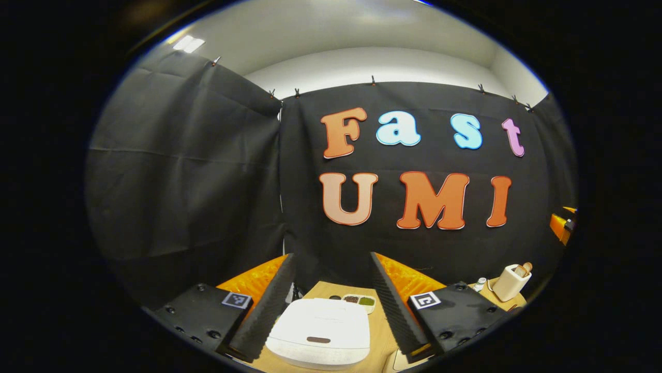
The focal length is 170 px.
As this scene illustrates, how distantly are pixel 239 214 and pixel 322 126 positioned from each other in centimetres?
77.7

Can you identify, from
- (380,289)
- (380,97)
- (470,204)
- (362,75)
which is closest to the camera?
(380,289)

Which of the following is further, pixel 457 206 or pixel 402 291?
pixel 457 206

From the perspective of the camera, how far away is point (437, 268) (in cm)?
59.6

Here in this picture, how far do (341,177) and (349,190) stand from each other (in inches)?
3.65

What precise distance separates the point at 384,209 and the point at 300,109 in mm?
981

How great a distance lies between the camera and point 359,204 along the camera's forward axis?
0.839 m

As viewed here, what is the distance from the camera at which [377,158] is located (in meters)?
0.809

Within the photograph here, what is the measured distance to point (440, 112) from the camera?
65.1 cm

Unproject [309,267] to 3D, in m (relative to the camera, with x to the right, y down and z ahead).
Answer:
(-0.145, 0.613, 1.021)

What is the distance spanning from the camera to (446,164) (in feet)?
2.083

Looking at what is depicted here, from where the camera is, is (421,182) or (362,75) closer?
(421,182)

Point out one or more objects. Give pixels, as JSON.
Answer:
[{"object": "wooden table", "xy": [380, 331]}, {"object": "dark oblong button", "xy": [318, 340]}, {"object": "cream chopstick holder", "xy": [509, 284]}]

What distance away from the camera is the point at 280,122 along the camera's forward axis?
44.97 inches

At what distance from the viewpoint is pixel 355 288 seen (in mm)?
730

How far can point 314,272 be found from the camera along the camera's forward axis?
3.285 feet

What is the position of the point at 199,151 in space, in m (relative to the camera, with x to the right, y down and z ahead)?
(-0.547, -0.179, 0.512)

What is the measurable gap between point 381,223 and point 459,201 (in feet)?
1.337
